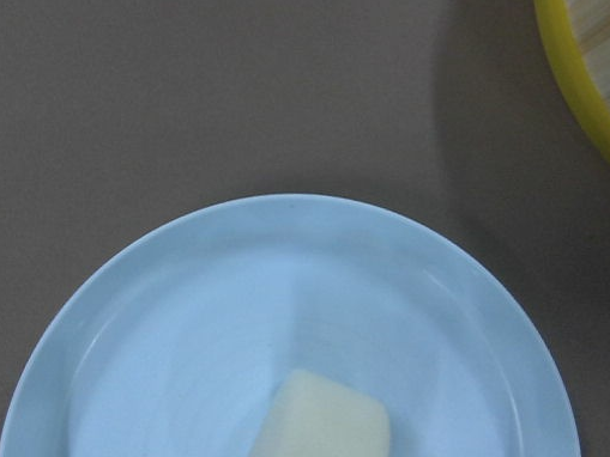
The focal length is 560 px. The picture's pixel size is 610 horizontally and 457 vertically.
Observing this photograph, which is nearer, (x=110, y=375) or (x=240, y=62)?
(x=110, y=375)

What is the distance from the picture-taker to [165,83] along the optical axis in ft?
0.677

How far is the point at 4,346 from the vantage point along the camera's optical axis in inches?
7.54

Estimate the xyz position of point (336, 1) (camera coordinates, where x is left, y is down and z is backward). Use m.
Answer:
(-0.012, -0.088, -0.216)

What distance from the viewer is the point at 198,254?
0.630ft

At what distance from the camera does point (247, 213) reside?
0.187 meters

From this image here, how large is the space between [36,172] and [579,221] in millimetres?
203

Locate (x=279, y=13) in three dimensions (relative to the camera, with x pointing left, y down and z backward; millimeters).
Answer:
(10, -82, -213)

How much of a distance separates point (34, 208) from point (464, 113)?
0.164 meters

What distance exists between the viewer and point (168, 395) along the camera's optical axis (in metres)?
0.191

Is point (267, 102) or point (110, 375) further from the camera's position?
point (267, 102)

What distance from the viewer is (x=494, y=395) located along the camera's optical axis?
0.648 ft

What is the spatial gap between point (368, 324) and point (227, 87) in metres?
0.102

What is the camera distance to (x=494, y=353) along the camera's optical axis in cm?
19.6

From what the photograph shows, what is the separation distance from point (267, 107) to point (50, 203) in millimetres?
87

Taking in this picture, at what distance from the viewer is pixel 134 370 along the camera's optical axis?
0.623 feet

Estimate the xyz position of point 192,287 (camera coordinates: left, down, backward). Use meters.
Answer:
(0.040, 0.021, -0.195)

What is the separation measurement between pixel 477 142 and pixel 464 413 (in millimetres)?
100

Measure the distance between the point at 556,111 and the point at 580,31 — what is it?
1.20 inches

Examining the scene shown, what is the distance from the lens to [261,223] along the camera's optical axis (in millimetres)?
191
